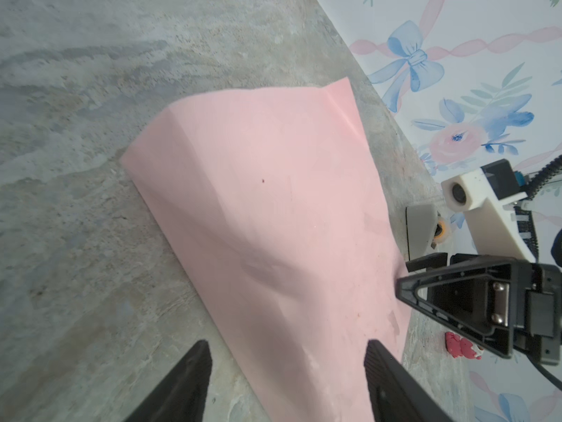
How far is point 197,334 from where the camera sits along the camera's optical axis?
15.2cm

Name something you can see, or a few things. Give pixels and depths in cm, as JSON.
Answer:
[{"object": "grey tape dispenser", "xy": [420, 230], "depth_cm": 42.7}]

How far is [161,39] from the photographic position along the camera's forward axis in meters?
0.177

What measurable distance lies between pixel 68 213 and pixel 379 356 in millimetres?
154

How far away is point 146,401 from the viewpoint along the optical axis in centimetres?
6.4

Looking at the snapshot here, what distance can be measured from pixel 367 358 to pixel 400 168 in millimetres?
467

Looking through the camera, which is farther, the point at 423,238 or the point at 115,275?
the point at 423,238

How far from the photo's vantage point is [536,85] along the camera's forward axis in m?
0.450

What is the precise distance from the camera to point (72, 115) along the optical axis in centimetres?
13.3

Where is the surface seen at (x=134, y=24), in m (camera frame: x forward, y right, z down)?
(0.167, -0.098, -0.118)

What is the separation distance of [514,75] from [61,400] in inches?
28.31

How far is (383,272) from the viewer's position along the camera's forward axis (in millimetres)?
189

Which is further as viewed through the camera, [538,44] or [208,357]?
[538,44]

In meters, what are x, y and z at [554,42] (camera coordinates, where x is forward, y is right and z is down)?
(0.388, 0.465, -0.267)

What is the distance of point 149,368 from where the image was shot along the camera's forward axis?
0.132 meters

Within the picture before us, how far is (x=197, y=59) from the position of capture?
19.5cm

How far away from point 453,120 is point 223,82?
0.577 metres

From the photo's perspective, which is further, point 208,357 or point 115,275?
point 115,275
